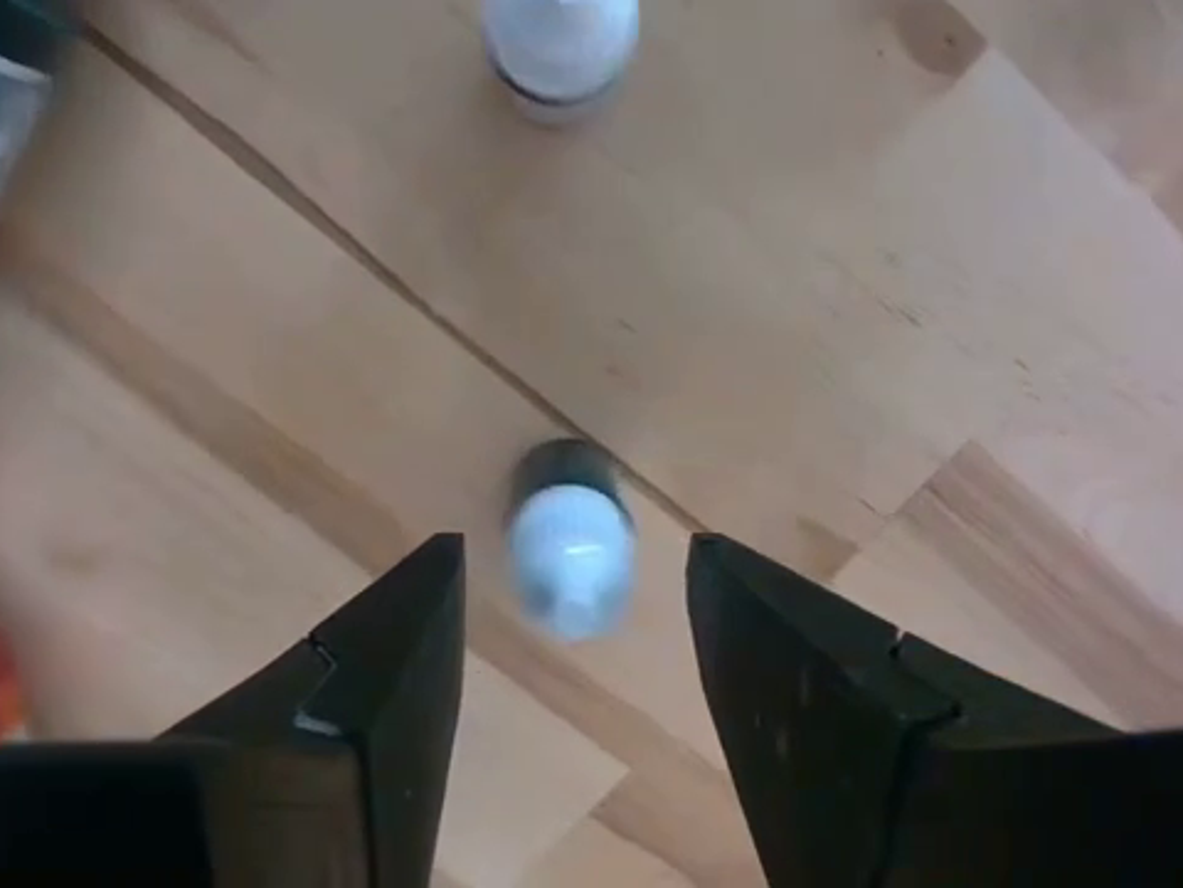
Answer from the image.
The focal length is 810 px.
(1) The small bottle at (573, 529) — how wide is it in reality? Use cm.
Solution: 2 centimeters.
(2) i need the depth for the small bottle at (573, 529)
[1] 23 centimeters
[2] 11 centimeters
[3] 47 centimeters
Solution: 2
